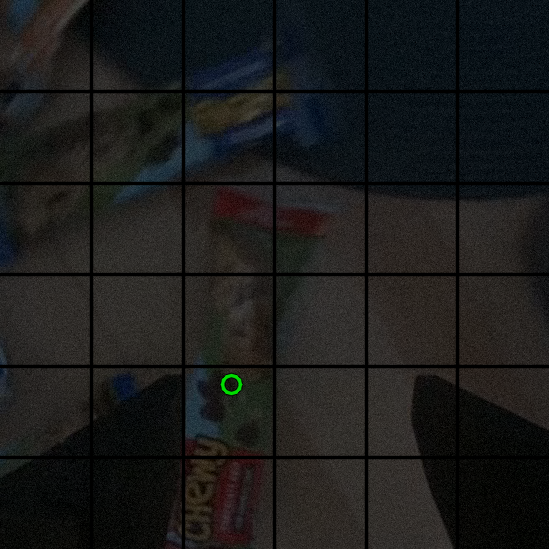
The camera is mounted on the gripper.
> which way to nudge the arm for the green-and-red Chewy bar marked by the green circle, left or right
It's left for the green-and-red Chewy bar marked by the green circle.
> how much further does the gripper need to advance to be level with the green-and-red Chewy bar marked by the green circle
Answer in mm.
63 millimetres from the fingertips.
